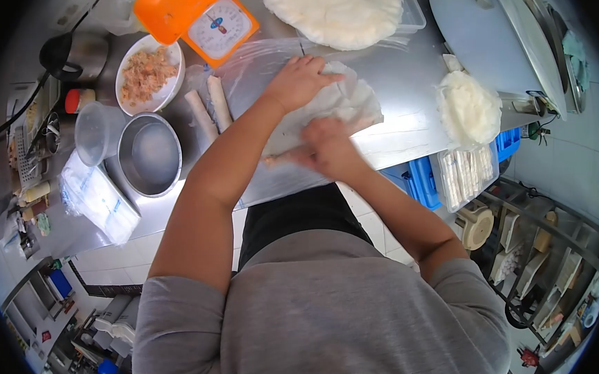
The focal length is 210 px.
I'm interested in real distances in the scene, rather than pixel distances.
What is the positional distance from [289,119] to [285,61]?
0.12m

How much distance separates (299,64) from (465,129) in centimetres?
42.3

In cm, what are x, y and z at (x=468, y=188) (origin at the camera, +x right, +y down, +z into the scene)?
(64.9, 0.8, 63.1)

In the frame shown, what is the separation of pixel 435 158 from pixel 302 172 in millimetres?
504

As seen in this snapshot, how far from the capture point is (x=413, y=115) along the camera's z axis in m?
0.42

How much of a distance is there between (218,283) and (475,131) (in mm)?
647

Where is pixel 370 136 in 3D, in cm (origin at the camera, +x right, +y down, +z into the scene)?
(14.6, -10.5, 41.6)

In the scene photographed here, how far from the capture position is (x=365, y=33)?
307mm

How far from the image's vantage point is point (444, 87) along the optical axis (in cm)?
38.5

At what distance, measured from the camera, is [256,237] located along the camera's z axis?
1.370 ft

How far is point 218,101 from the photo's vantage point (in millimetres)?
357

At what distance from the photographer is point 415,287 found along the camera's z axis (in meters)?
0.18

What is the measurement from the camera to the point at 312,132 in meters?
0.36

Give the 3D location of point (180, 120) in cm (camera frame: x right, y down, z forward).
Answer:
(-24.7, -13.6, 37.5)

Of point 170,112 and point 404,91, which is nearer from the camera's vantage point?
point 170,112

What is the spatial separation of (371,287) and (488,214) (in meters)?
1.44

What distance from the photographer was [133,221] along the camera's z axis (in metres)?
0.43

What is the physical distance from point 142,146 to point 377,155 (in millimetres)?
504

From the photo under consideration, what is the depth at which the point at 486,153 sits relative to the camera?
0.62 m
